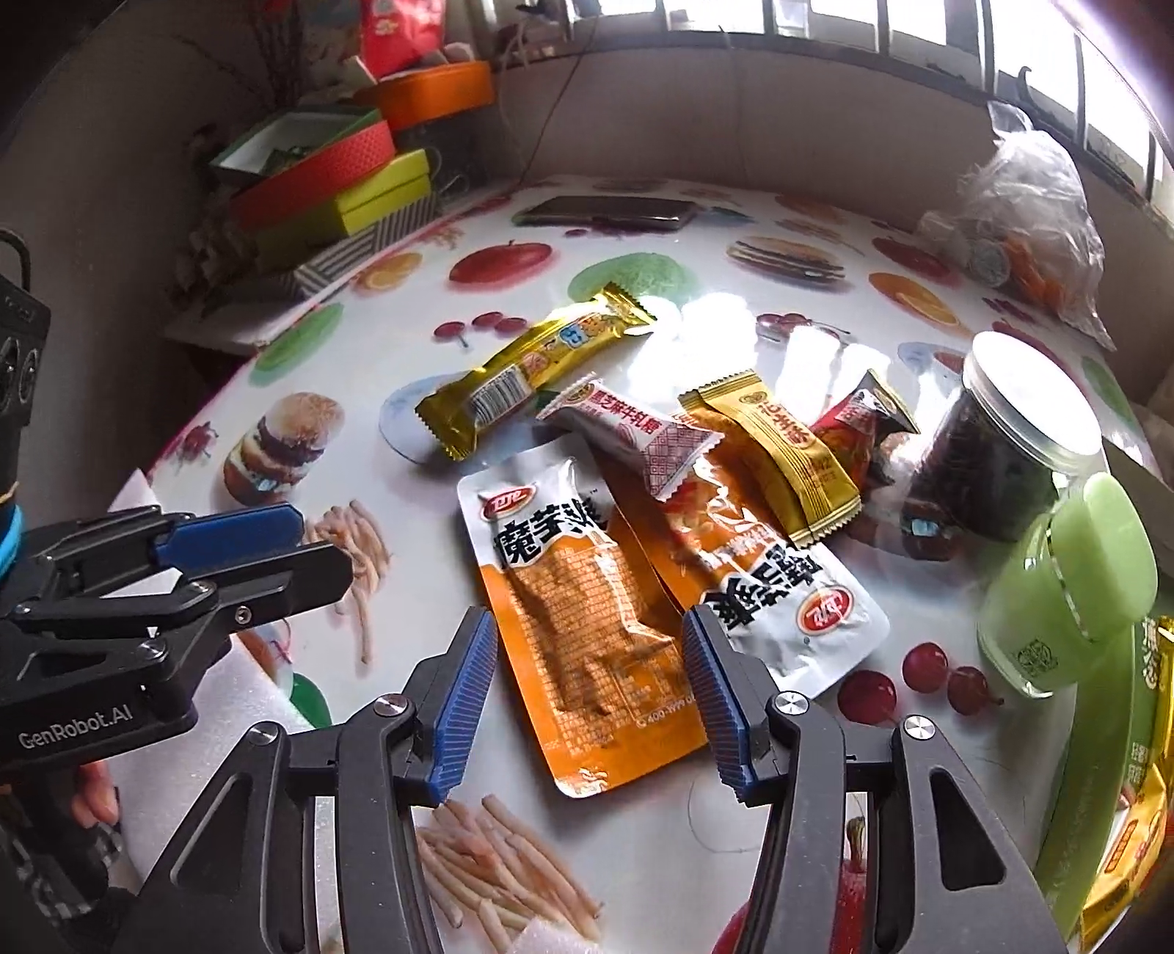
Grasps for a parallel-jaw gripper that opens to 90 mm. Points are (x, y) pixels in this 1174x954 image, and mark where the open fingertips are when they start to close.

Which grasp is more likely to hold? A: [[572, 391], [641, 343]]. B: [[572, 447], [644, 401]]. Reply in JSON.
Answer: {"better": "B", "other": "slips"}

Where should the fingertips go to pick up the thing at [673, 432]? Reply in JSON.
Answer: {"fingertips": [[577, 462], [657, 401]]}

